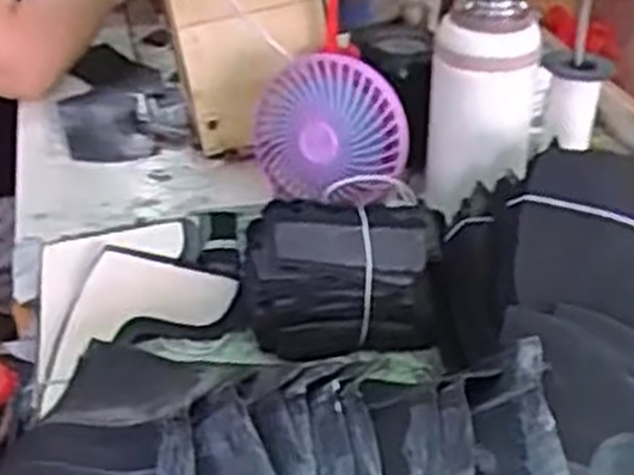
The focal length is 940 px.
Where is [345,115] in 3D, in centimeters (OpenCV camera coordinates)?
(2.2, -9.2, 70.5)

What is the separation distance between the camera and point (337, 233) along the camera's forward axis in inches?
24.91

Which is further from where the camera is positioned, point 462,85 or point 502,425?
point 462,85

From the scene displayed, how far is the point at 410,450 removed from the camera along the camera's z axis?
0.469 meters

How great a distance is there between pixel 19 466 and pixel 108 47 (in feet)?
1.896

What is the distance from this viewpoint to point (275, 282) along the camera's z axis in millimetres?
627

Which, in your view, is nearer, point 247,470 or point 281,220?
point 247,470

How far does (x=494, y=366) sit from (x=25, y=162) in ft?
1.615

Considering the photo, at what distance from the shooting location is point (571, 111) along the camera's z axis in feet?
2.226

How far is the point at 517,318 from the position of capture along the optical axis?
57.4 cm

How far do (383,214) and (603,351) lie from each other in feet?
0.607

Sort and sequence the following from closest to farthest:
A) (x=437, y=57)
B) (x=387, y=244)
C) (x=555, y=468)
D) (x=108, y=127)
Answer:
(x=555, y=468) → (x=387, y=244) → (x=437, y=57) → (x=108, y=127)

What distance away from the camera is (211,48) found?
75.2 cm

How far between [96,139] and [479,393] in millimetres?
452

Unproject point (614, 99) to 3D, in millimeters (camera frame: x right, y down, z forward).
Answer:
(245, -114, 770)

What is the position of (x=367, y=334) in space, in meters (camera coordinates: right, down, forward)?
(0.035, 0.068, 0.646)

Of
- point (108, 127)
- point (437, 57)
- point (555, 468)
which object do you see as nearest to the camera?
point (555, 468)

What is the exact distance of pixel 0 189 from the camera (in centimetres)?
98.8

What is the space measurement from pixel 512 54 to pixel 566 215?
139mm

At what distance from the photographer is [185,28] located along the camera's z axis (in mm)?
722

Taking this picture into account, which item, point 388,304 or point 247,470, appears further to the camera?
point 388,304

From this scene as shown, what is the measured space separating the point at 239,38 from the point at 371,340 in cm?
25.9

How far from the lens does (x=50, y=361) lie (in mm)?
626
